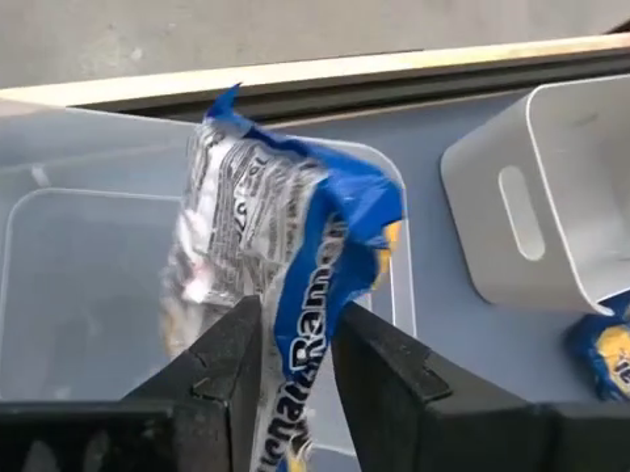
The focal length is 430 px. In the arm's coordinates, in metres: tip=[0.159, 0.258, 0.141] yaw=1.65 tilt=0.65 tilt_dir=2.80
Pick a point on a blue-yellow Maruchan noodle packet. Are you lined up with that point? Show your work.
Blue-yellow Maruchan noodle packet: pixel (281, 211)
Where the gripper would land if lowered straight down: (297, 314)
Offset right in the image ≈ -0.008 m
Offset up in the image ≈ 0.024 m
Image right, in the arm's axes = (cos(yaw), sin(yaw)) = (cos(1.65), sin(1.65)) = (-0.079, 0.997)
Image up, in the arm's axes = (-sin(yaw), cos(yaw)) = (-0.997, -0.079)
Move = offset right · image right + offset up · image up = -0.008 · (-0.079, 0.997) + 0.024 · (-0.997, -0.079) = (-0.023, -0.010) m
Goal = tip + move = (0.159, 0.258) + (-0.023, -0.010) = (0.136, 0.248) m
Length of the move = √((-0.023)² + (-0.010)²) = 0.025 m
Lined up (within 0.02 m)? 0.025 ≥ 0.02, so no
